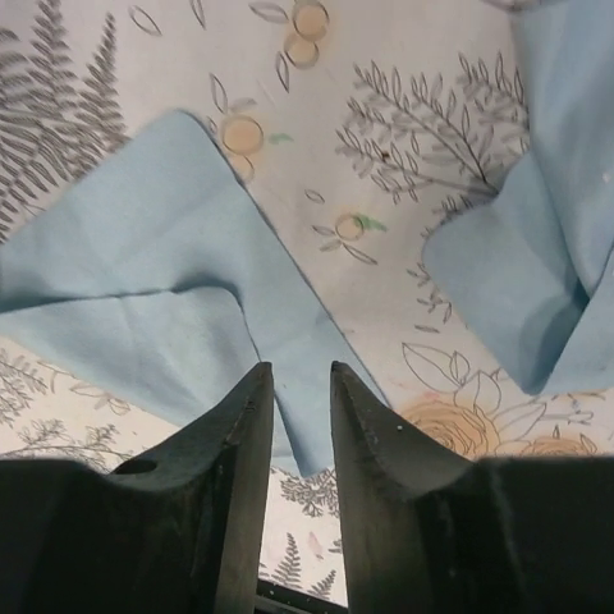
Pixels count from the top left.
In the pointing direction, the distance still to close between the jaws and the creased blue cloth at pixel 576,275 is 0.019 m.
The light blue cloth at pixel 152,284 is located 0.068 m from the end effector's fingertips.
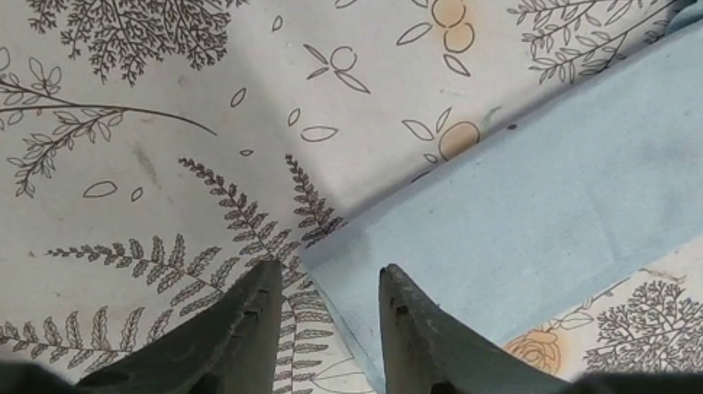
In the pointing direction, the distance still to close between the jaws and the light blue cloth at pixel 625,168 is 0.041 m.
